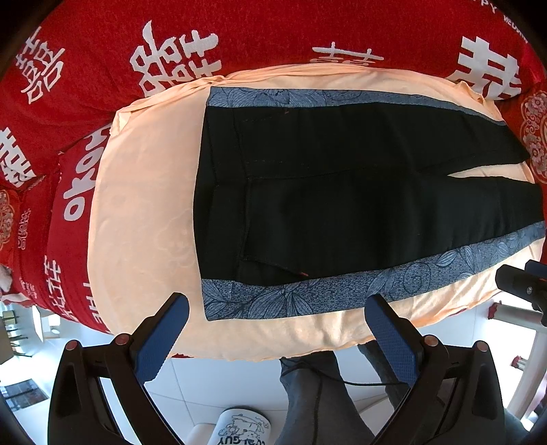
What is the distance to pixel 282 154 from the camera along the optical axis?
28.3 centimetres

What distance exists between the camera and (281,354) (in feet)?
0.92

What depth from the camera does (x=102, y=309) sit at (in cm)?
27.8

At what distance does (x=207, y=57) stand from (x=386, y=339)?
45.0 centimetres

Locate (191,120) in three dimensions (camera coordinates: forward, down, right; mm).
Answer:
(330, -207, -155)

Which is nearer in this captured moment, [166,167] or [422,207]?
[422,207]

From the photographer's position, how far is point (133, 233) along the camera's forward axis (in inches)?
11.39

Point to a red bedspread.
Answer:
(103, 51)

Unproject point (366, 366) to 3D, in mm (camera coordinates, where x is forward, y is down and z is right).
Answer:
(706, 564, 384)

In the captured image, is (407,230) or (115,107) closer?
(407,230)

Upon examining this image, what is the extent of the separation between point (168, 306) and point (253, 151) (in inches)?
9.64

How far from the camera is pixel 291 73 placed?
332 millimetres

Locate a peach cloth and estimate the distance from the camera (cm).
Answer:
(144,205), 29.7 cm

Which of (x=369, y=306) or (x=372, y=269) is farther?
(x=372, y=269)

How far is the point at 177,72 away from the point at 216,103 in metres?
0.14

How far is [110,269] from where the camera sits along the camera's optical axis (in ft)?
0.93

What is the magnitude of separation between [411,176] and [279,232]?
18.9cm

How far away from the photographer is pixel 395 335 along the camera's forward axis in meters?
0.07

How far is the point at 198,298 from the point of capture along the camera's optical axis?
0.885 feet
